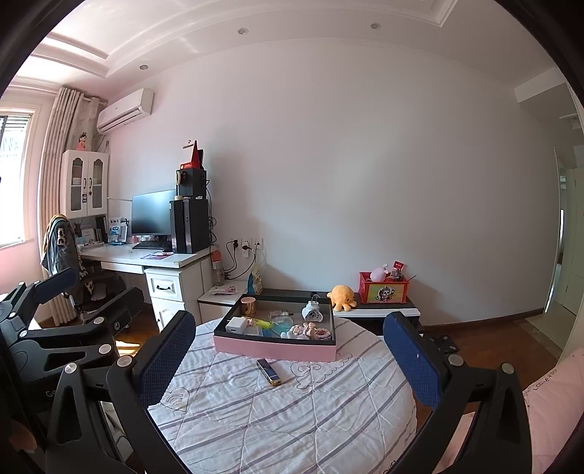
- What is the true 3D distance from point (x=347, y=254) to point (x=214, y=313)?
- about 1.02 metres
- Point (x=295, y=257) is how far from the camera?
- about 1.66 metres
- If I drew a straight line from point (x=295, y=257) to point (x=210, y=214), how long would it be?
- about 0.75 metres
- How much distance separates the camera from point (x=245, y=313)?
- about 0.65 metres
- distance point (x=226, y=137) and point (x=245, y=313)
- about 1.46 metres
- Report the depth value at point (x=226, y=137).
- about 1.58 metres
